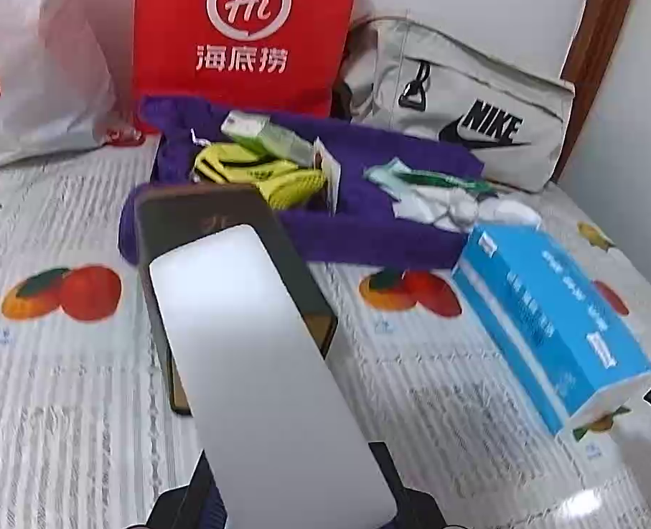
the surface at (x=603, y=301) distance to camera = 29 centimeters
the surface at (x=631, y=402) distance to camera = 30 centimeters
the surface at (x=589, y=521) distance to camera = 20 centimeters
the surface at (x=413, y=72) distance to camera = 49 centimeters
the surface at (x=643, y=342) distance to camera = 37 centimeters
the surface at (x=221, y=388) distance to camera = 9 centimeters
